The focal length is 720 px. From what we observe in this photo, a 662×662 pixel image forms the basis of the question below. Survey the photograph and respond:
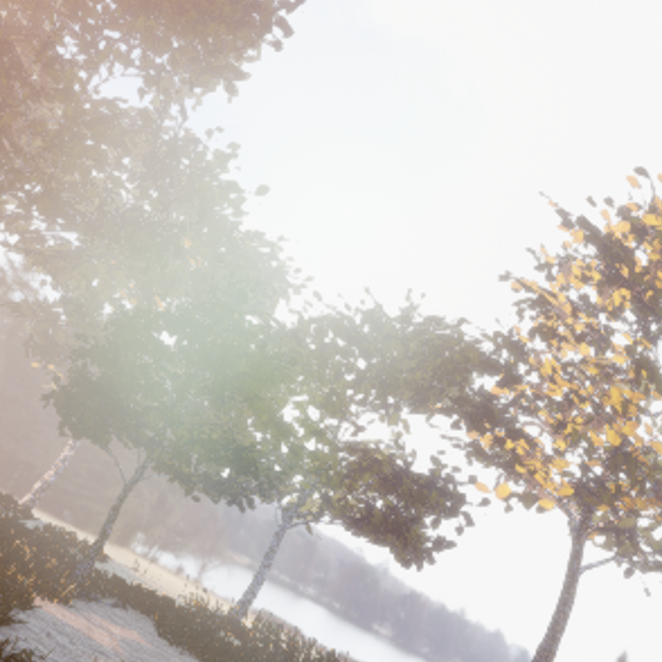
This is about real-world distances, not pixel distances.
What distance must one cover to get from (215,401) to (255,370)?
1469 millimetres

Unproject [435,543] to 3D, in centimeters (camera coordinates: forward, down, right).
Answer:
(3981, 1058, 552)

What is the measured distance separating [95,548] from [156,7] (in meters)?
23.0

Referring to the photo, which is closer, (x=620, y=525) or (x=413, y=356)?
(x=413, y=356)

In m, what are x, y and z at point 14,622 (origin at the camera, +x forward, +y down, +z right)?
(13.55, 4.84, -5.43)

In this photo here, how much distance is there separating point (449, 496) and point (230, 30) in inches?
1056

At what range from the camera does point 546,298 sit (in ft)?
159

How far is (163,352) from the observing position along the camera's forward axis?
68.5 feet

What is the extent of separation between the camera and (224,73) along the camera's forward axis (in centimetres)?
3525

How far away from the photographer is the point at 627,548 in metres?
48.1

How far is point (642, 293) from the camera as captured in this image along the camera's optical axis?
4166 centimetres

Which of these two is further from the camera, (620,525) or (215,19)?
(620,525)

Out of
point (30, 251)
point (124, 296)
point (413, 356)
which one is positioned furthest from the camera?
point (124, 296)

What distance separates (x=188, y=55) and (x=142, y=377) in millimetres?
20405

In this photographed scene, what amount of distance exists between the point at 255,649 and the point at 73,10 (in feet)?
88.0

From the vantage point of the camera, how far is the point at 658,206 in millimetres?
42157

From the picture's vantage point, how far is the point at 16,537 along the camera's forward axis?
2272 centimetres

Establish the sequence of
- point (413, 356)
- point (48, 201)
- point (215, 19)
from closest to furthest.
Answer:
point (48, 201)
point (215, 19)
point (413, 356)

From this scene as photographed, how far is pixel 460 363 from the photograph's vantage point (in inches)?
1548

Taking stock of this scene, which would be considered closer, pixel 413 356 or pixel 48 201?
pixel 48 201

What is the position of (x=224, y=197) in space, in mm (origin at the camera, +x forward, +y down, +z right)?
(37061, -7258, -5544)

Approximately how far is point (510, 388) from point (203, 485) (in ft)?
73.9

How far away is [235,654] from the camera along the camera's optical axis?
2181 cm
